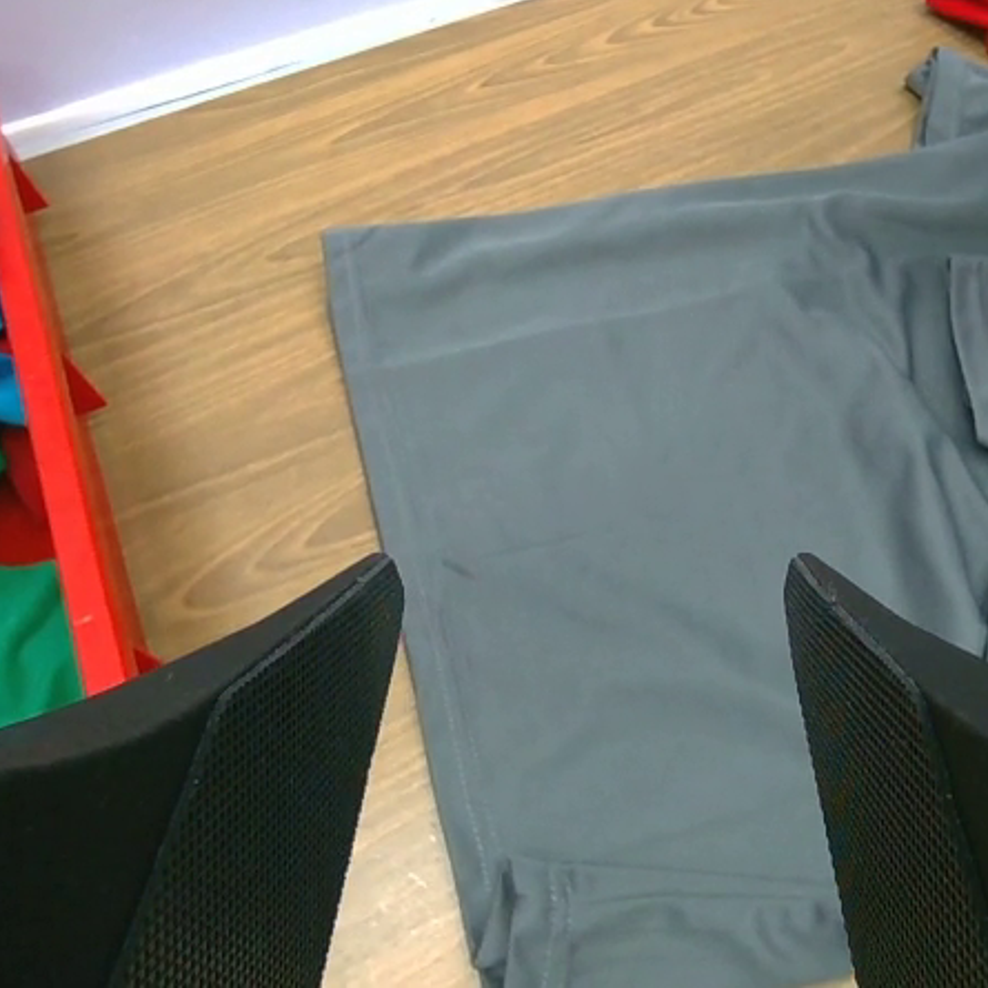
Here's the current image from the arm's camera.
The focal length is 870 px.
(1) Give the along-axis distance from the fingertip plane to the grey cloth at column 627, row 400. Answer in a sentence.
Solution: The along-axis distance from the fingertips to the grey cloth at column 627, row 400 works out to 222 millimetres.
